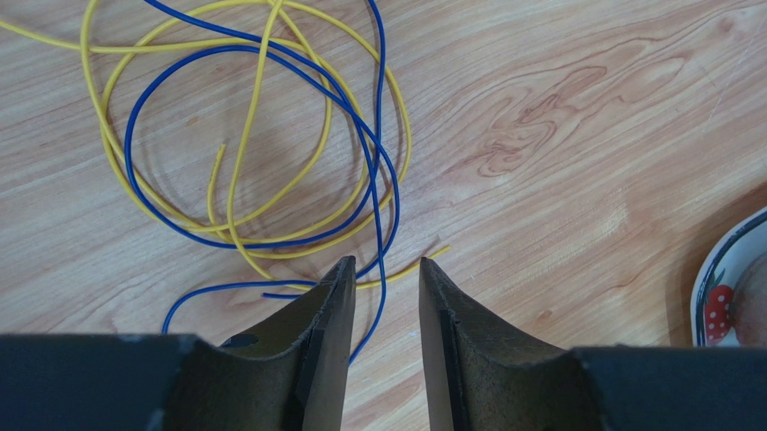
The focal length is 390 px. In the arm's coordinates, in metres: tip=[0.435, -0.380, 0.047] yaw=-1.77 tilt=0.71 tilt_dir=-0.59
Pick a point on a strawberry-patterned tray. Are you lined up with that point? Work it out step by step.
Strawberry-patterned tray: at (741, 246)
Where the gripper would land, going straight down: (367, 247)
Offset right in the image ≈ 0.242 m
Offset up in the image ≈ -0.017 m
Image right, in the arm's axes = (cos(yaw), sin(yaw)) = (cos(-1.77), sin(-1.77)) = (-0.198, -0.980)
Image up, in the arm's axes = (-sin(yaw), cos(yaw)) = (0.980, -0.198)
Move = offset right * image right + offset up * image up = 0.242 * (-0.198, -0.980) + (-0.017) * (0.980, -0.198) = (-0.065, -0.234) m
Goal = tip + move = (0.435, -0.380) + (-0.065, -0.234) = (0.370, -0.614) m
Distance to move = sqrt((-0.065)^2 + (-0.234)^2) = 0.243 m
Lined up (within 0.02 m)? 0.243 >= 0.02, so no
